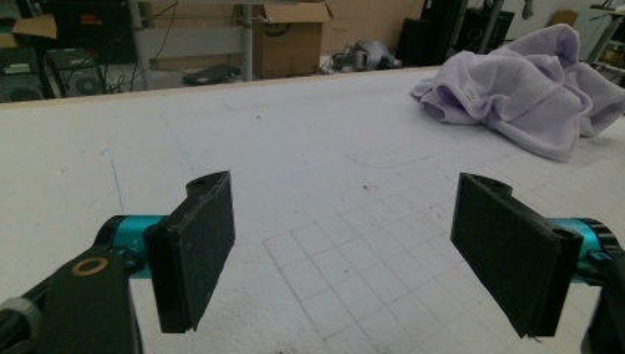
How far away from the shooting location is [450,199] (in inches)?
10.11

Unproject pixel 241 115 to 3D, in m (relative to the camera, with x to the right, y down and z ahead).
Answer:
(-0.078, -0.067, 0.348)

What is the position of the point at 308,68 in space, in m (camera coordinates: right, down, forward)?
(-0.032, -0.876, 2.585)

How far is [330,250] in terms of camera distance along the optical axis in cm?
20.0

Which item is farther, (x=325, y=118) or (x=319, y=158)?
(x=325, y=118)

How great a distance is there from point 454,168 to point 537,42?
0.800 feet

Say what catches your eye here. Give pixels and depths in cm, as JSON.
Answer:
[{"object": "towel", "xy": [525, 92], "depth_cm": 36.4}]

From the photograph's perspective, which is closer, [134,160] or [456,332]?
[456,332]

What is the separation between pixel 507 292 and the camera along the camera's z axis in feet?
0.250

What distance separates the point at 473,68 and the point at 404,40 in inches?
106.78

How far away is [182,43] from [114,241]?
1.939m

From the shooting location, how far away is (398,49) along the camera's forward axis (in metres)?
2.915

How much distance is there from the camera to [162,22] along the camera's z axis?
5.574 ft

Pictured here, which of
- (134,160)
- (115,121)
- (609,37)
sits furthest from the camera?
(609,37)

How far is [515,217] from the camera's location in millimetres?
75

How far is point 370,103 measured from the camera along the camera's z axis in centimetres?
42.0

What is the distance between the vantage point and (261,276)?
0.178m

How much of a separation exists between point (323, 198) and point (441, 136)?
18.8 cm
